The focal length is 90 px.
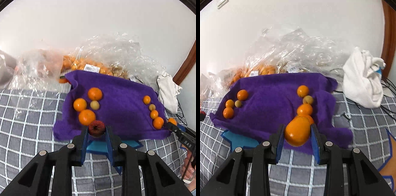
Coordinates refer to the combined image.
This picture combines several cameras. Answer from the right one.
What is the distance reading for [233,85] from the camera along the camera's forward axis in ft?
0.996

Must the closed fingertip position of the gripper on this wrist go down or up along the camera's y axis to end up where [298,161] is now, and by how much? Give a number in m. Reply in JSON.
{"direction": "down", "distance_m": 0.077}

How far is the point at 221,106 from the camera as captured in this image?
0.782 ft

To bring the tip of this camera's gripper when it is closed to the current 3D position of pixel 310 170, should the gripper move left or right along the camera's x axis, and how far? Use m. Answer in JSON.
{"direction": "right", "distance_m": 0.024}

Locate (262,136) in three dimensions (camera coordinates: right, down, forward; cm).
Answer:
(-7.0, 7.4, 16.0)

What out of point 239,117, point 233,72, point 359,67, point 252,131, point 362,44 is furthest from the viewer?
point 233,72

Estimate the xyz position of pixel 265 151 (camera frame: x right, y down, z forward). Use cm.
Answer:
(-2.8, 4.5, 6.7)

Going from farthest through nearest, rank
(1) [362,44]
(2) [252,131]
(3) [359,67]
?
(1) [362,44] > (3) [359,67] > (2) [252,131]

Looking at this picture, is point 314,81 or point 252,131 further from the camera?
point 314,81

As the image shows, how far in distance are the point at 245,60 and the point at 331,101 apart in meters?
0.408

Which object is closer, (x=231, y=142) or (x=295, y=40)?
(x=231, y=142)

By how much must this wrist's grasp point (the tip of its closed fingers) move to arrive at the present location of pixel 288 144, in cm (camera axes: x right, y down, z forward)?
(-1.9, 4.4, 3.1)

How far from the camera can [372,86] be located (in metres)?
0.174

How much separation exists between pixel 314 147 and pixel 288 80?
0.801 feet

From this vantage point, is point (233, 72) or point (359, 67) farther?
point (233, 72)

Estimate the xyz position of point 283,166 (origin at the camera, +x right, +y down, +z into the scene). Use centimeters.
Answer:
(-2.9, 13.1, 14.2)

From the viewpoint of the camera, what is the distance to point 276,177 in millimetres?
124

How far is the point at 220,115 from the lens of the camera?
8.87 inches

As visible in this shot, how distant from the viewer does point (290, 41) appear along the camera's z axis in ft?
1.076

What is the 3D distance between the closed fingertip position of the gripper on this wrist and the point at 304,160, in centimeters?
7.8

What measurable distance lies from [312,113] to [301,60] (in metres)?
0.211

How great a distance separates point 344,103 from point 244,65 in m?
0.438

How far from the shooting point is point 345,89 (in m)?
0.224

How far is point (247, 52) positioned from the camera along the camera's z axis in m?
0.344

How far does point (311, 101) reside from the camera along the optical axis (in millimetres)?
216

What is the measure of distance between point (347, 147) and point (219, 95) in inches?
19.72

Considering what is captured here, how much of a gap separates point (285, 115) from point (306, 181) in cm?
15.7
